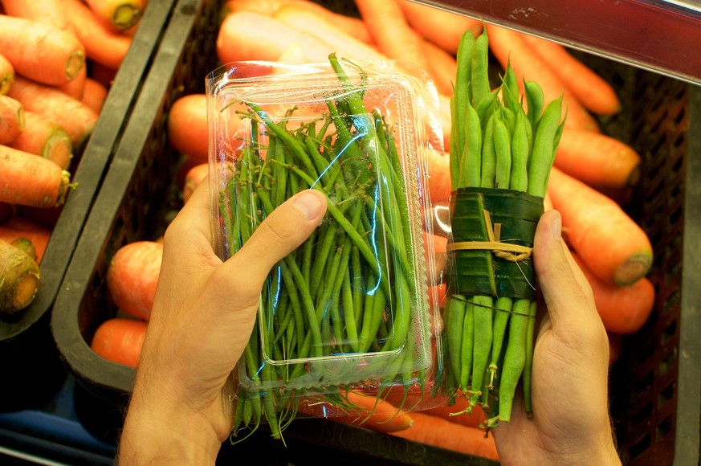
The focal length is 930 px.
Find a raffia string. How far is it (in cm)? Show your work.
Pixel: (494, 243)
Endpoints: (449, 243), (532, 252)
Size in pixels = √((532 − 449)² + (252 − 243)²) = 83 px
True size ≈ 3.9 cm
Distance from the camera = focal length × true size / size in pixels = 930 × 3.9 / 83 = 43.7 cm
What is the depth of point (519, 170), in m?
0.445
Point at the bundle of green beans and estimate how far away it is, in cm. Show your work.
Pixel: (491, 238)
Endpoints: (484, 32), (487, 427)
Size in pixels = √((487 − 484)² + (427 − 32)²) = 395 px
True size ≈ 18.7 cm
Distance from the camera = focal length × true size / size in pixels = 930 × 18.7 / 395 = 44.0 cm
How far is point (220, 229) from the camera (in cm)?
43.8
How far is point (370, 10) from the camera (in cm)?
67.6
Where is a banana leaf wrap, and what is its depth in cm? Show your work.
Pixel: (476, 230)
Endpoints: (493, 188), (493, 296)
Size in pixels = 296 − 188 = 108 px
True size ≈ 5.1 cm
Distance from the camera = focal length × true size / size in pixels = 930 × 5.1 / 108 = 43.9 cm
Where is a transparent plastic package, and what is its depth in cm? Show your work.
Pixel: (357, 240)
Endpoints: (315, 63), (348, 414)
Size in pixels = √((348 − 315)² + (414 − 63)²) = 353 px
True size ≈ 16.1 cm
Distance from the camera = focal length × true size / size in pixels = 930 × 16.1 / 353 = 42.4 cm
